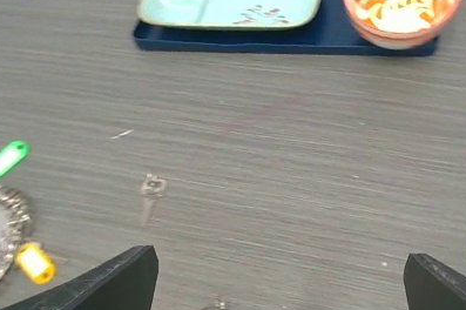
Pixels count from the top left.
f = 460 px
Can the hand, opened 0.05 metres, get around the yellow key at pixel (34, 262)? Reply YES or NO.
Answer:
YES
